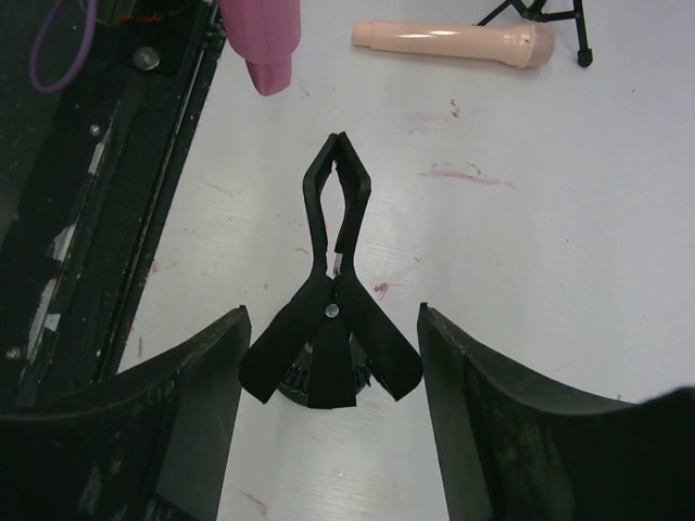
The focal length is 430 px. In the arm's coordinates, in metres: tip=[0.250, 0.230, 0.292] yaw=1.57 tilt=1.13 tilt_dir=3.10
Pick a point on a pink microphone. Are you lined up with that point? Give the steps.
Pink microphone: pixel (264, 27)
Spot straight below the gripper: (333, 319)
Offset right in the picture: about -0.027 m
Offset up in the picture: about 0.112 m
Picture right, in the arm's axes = (cos(yaw), sin(yaw)) = (cos(1.57), sin(1.57)) = (0.001, 1.000)
Picture up, in the arm's axes = (-sin(yaw), cos(yaw)) = (-1.000, 0.001)
Move = offset right * picture right + offset up * picture up = -0.027 * (0.001, 1.000) + 0.112 * (-1.000, 0.001) = (-0.112, -0.027) m
Target = tip + move = (0.250, 0.230) + (-0.112, -0.027) = (0.138, 0.203) m
Length of the move = sqrt((-0.112)^2 + (-0.027)^2) = 0.115 m
Lined up (within 0.02 m)? 0.115 >= 0.02, so no
